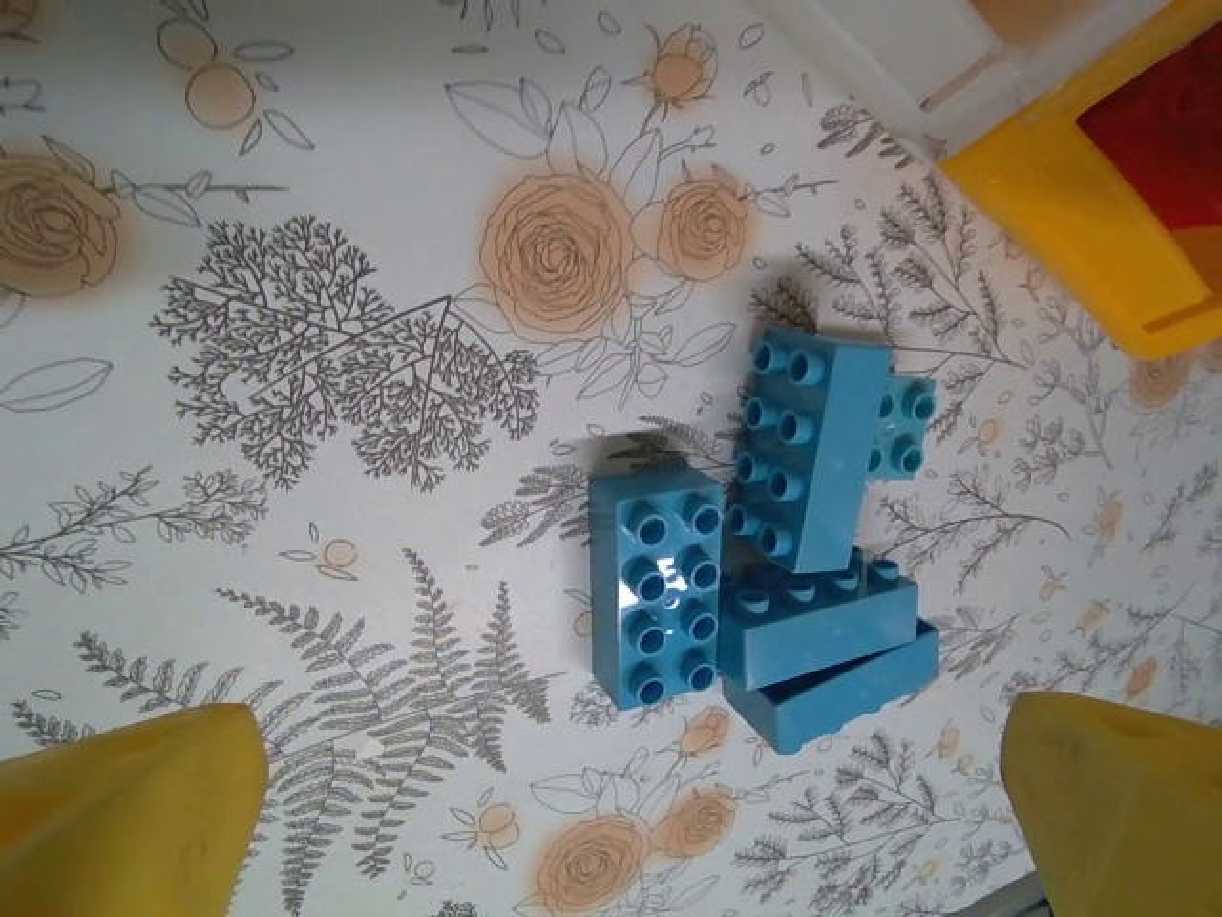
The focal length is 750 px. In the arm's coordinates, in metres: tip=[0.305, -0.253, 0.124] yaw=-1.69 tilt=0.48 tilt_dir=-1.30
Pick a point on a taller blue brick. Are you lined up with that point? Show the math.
Taller blue brick: pixel (655, 520)
Where the gripper would land: (441, 493)
Gap right in the picture ≈ 0.050 m
Gap up in the picture ≈ -0.009 m
Picture right, in the arm's axes = (cos(yaw), sin(yaw)) = (cos(-1.69), sin(-1.69)) = (-0.119, -0.993)
Picture up, in the arm's axes = (-sin(yaw), cos(yaw)) = (0.993, -0.119)
Move = gap right · picture right + gap up · picture up = 0.050 · (-0.119, -0.993) + (-0.009) · (0.993, -0.119) = (-0.015, -0.049) m
Goal = tip + move = (0.305, -0.253) + (-0.015, -0.049) = (0.290, -0.302) m
Distance to move = √((-0.015)² + (-0.049)²) = 0.051 m
Lined up (within 0.02 m)? 0.051 ≥ 0.02, so no
